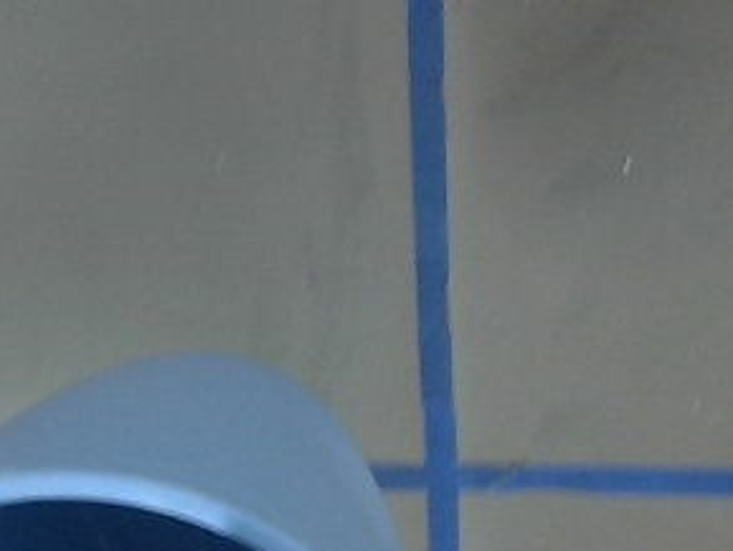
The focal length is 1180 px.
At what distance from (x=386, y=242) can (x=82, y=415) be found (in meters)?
0.18

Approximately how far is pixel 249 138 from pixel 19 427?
18.3cm

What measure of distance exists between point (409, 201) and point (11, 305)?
129mm

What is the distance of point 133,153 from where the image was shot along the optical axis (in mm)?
342

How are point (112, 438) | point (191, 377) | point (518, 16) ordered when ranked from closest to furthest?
1. point (112, 438)
2. point (191, 377)
3. point (518, 16)

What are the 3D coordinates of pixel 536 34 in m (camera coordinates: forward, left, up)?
(0.319, -0.046, 0.065)

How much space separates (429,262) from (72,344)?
0.378 ft

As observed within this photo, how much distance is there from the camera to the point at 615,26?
317mm

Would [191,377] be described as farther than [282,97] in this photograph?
No

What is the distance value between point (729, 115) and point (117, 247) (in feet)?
0.59

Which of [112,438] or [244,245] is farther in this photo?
[244,245]

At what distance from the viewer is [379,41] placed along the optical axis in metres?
0.32

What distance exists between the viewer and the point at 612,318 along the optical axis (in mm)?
346

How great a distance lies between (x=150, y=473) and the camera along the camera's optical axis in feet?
0.42

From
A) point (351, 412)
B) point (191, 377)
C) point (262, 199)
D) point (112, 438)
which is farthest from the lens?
point (351, 412)

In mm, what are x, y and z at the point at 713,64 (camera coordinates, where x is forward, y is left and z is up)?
(318, -93, 56)

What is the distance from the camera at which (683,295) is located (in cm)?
34.1

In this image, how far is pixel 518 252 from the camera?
1.120 ft

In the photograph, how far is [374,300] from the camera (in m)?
0.35

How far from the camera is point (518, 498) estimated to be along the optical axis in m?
0.37

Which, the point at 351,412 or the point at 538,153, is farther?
the point at 351,412

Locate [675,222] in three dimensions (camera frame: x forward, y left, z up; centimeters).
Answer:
(33.4, -8.7, 1.5)

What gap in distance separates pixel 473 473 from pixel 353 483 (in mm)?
172
